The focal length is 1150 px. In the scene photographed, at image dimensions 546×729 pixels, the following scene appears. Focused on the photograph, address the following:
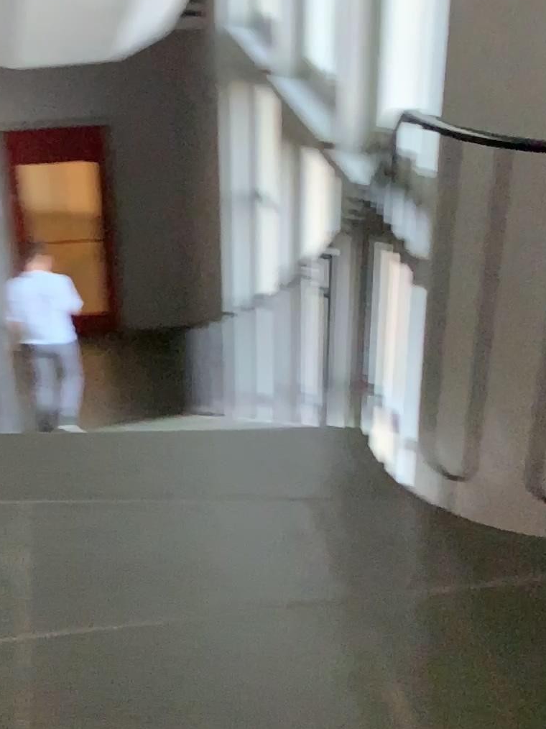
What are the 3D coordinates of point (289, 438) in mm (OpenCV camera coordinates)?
(47, 201, 3118)

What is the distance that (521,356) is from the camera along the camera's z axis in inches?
129

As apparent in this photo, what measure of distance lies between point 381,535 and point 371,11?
2893 millimetres

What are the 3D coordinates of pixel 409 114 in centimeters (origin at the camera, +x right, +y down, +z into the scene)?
(53, -97, 459)

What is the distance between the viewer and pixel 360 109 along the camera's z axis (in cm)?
505

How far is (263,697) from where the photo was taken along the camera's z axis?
2215mm

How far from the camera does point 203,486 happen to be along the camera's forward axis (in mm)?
2911

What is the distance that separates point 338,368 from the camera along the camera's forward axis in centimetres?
475

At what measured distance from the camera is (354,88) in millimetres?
5103

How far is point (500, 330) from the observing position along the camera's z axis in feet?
11.0

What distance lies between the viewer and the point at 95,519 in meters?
2.78

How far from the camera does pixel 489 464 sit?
3130mm

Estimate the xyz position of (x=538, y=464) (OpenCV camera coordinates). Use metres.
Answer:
(0.67, 0.25, 2.92)
